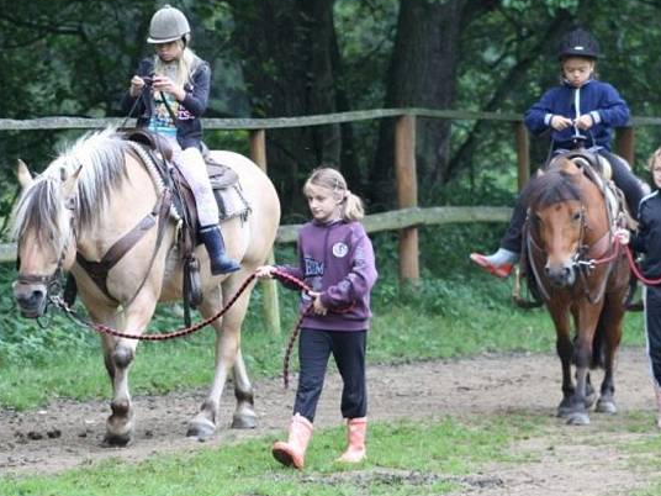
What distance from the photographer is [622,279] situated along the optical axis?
22.5 metres

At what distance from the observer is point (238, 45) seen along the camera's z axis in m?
33.9

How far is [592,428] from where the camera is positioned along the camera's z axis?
20.7 meters

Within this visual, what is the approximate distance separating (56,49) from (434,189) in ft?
14.4

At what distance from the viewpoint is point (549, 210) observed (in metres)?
21.1

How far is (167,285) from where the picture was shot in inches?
776

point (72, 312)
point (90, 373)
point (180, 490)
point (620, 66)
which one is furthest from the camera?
point (620, 66)

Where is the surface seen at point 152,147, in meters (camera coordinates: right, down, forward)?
(-0.99, -0.56, 19.34)

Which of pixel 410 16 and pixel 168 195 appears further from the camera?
pixel 410 16

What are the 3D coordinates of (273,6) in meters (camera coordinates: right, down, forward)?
(-0.56, -2.35, 33.99)

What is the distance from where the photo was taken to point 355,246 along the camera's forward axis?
662 inches

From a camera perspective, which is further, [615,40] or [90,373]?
[615,40]

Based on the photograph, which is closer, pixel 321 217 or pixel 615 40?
pixel 321 217

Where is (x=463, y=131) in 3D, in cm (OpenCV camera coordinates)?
(165, -145, 4359)

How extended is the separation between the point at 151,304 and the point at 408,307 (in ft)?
38.4

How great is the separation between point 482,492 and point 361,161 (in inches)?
853

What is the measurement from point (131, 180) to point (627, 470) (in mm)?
3308

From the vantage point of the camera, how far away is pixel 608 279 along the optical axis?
22250 millimetres

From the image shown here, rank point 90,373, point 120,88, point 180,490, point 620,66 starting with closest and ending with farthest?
point 180,490 → point 90,373 → point 120,88 → point 620,66

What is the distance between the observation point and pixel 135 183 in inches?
741

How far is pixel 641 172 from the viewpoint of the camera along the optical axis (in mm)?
41618

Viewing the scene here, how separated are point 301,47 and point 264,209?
13.8m

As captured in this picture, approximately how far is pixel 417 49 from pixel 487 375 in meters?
9.94
